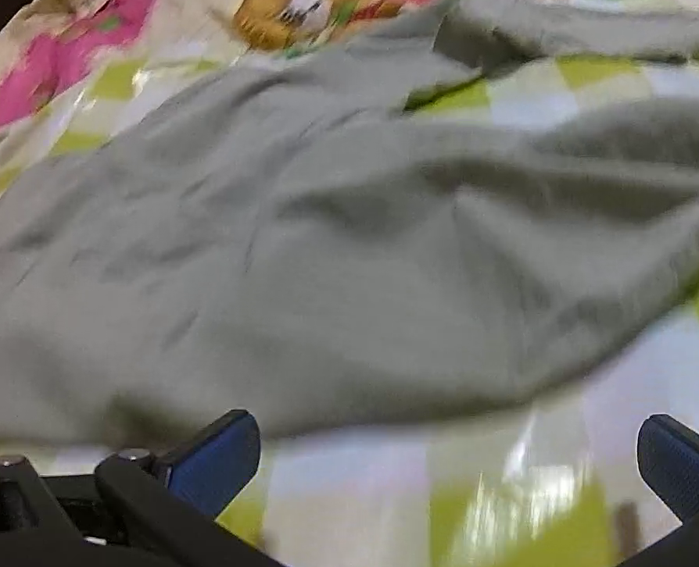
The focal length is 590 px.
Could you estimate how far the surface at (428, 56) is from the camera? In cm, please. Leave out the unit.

45.4

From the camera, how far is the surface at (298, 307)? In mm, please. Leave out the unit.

223

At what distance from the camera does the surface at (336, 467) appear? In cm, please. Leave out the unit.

18.8

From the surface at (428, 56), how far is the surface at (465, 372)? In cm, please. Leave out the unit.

34.5

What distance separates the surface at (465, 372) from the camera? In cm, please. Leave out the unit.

18.9

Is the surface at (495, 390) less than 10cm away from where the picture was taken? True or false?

false

